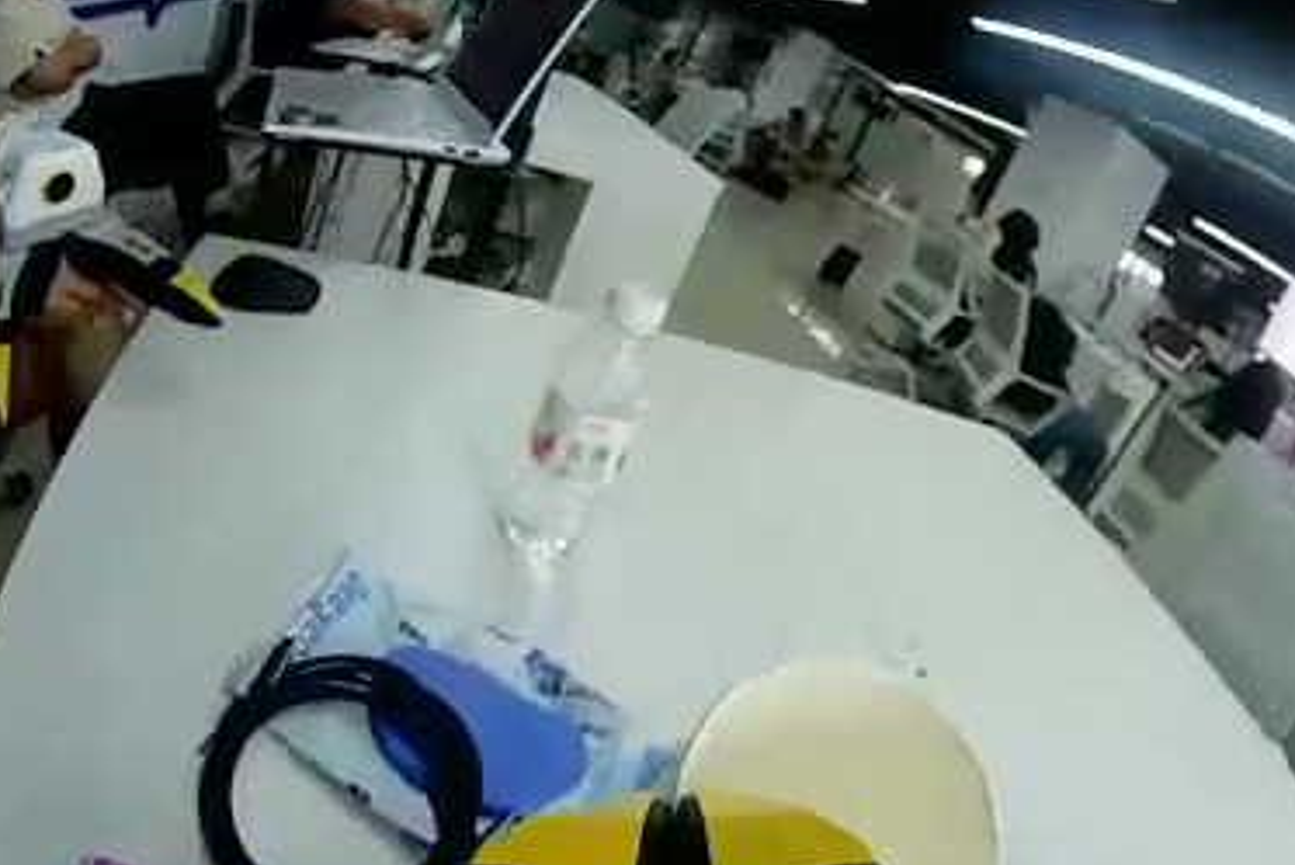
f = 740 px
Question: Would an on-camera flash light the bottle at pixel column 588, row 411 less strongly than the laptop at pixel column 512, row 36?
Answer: no

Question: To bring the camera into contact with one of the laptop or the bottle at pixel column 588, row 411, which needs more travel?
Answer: the laptop

